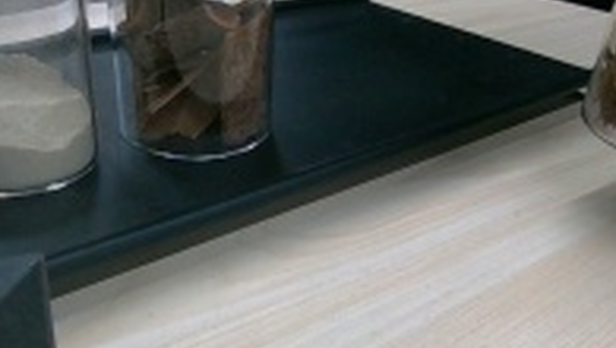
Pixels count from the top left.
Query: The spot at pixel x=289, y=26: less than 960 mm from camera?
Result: yes
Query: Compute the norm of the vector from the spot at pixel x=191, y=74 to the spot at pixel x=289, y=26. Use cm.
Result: 19.0 cm
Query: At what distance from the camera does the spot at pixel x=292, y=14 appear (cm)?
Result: 46.2 cm
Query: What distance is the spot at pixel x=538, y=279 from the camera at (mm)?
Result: 226 mm
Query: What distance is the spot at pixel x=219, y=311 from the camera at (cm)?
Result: 20.4 cm
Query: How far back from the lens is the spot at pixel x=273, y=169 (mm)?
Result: 269 mm
